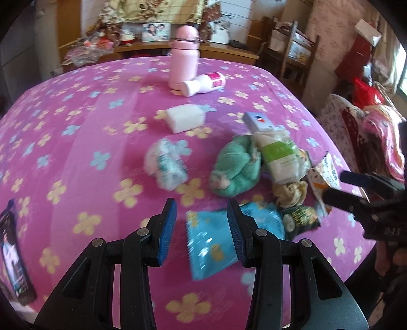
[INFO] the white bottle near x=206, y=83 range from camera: 13 in
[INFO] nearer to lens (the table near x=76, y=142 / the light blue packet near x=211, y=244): the light blue packet
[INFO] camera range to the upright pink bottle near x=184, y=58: 11 in
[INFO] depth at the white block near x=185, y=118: 10 in
